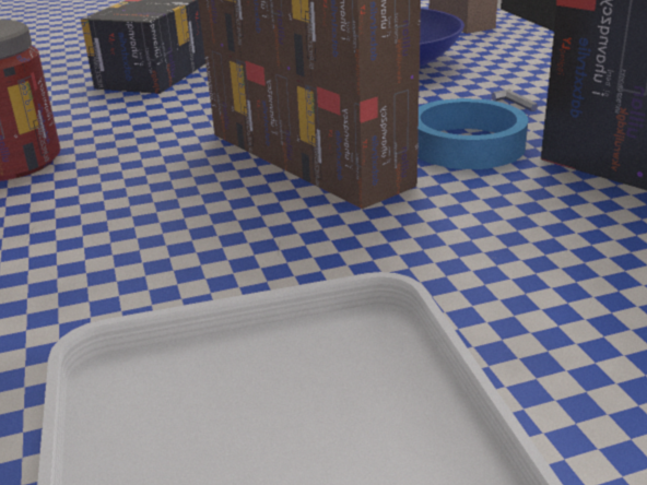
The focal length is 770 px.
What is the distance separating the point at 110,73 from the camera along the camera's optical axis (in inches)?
30.10

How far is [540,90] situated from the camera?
728 millimetres

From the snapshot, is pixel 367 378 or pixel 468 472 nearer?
pixel 468 472

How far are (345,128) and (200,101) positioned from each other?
271 millimetres

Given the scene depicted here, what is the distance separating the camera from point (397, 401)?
1.143 ft

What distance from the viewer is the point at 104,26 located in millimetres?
741

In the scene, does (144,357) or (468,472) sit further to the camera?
(144,357)

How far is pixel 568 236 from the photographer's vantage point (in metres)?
0.48

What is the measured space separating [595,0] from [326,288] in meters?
0.28

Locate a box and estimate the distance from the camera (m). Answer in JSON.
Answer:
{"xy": [145, 40], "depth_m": 0.735}

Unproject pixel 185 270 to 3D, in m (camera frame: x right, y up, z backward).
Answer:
(-0.083, -0.017, -0.464)

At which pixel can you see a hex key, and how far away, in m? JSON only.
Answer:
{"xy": [515, 98], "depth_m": 0.694}

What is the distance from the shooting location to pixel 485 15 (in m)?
0.92

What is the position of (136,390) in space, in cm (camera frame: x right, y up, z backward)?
(-8.8, -7.0, -36.4)

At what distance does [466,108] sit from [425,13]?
0.26m

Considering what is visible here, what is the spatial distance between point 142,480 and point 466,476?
0.13m

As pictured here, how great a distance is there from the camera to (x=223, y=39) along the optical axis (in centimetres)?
59.1

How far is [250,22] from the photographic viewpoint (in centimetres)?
55.3
